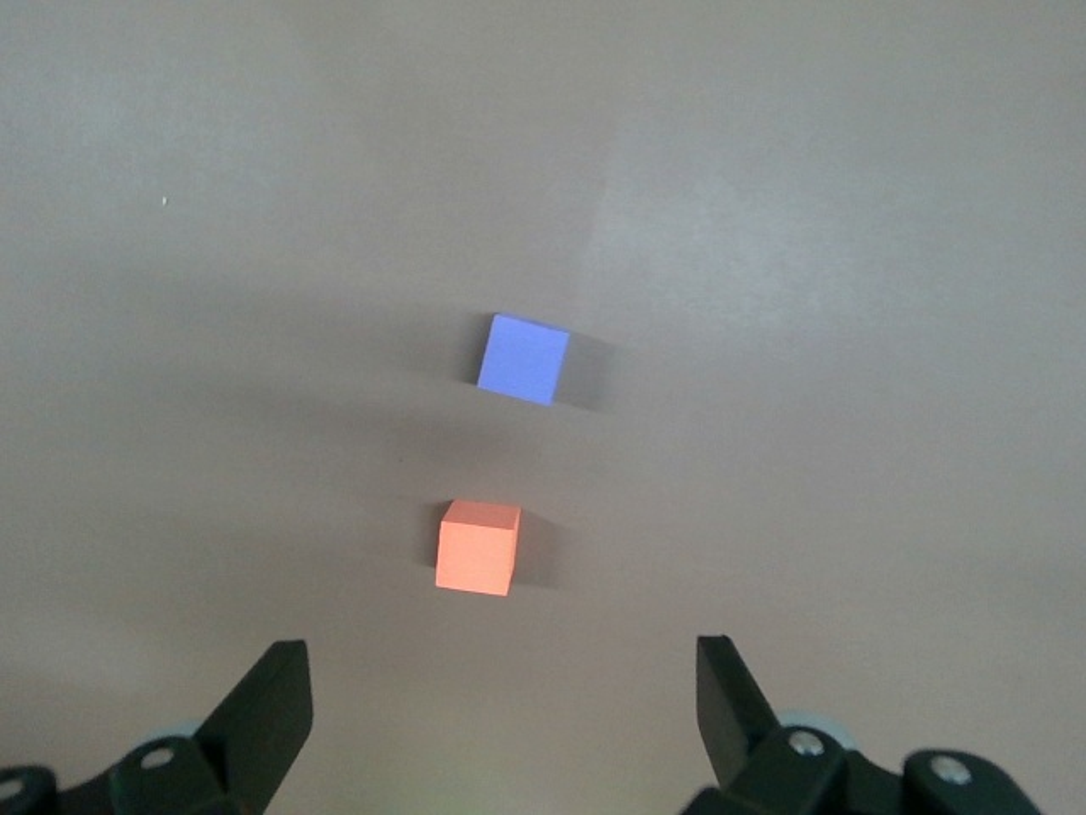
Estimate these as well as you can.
Q1. Any idea how wide the orange block located at column 477, row 547 is? Give it in cm. No need to be exact. Tell me briefly.
A1. About 7cm, judging by the image.

Q2. How far into the scene is the purple block located at column 523, row 357, counting from the camera? Give it in cm. No need to be exact. Answer in a sentence.
A2. It's 52cm away.

